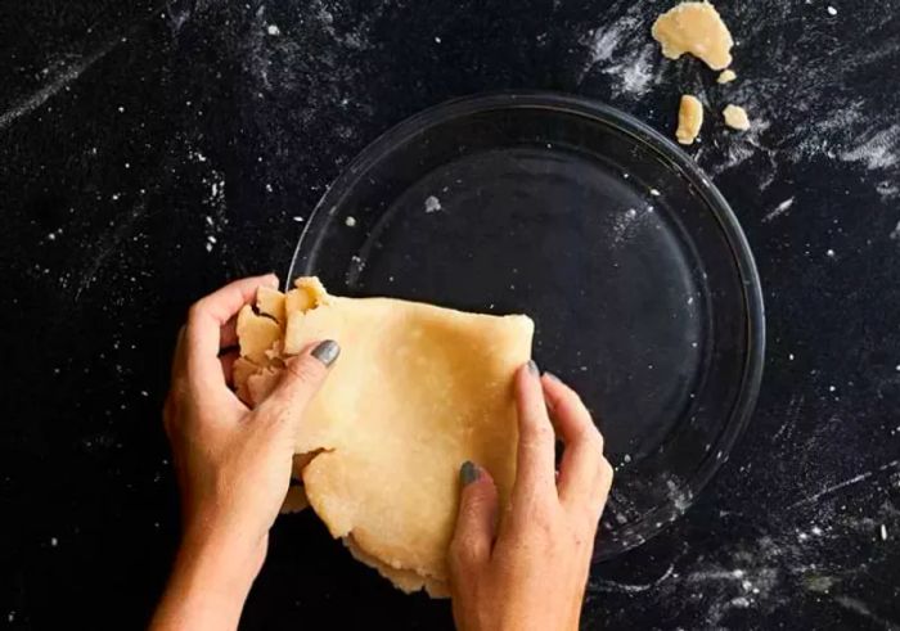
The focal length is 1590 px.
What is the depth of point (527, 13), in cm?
90.1
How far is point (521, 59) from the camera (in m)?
0.902
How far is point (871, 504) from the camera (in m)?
0.911
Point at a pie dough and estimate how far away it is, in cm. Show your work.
Pixel: (394, 417)
Endpoints: (314, 278), (445, 594)
Apparent size = √((445 − 314)² + (594 − 278)²) = 342 px
Real size ≈ 18.0 cm
Distance = focal length × real size / apparent size = 1590 × 18.0 / 342 = 83.7 cm
